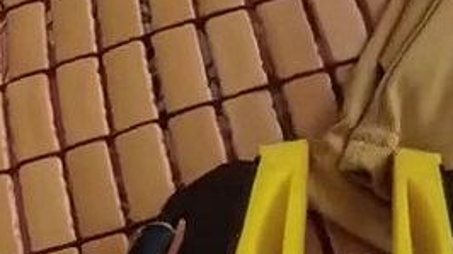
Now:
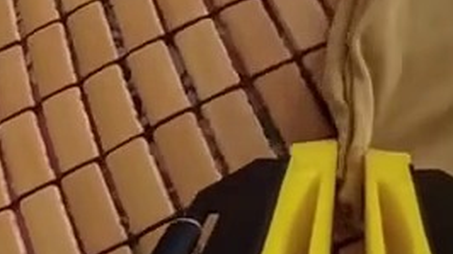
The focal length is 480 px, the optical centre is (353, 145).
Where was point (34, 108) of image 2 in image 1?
[48, 71]
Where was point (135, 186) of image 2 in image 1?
[141, 173]
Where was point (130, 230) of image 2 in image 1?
[129, 218]
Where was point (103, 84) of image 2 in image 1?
[123, 59]
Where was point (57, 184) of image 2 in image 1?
[60, 156]
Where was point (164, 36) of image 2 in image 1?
[194, 20]
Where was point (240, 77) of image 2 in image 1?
[268, 78]
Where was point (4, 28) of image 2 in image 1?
out of view
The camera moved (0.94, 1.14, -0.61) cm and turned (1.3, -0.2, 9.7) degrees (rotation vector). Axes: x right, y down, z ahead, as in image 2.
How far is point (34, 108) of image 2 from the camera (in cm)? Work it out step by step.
Match in image 1: (48, 71)
Lens distortion: too large to triangulate
Depth: about 18.0 cm
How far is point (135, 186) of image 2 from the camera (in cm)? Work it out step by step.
Match in image 1: (141, 173)
Lens distortion: too large to triangulate
Depth: about 17.3 cm
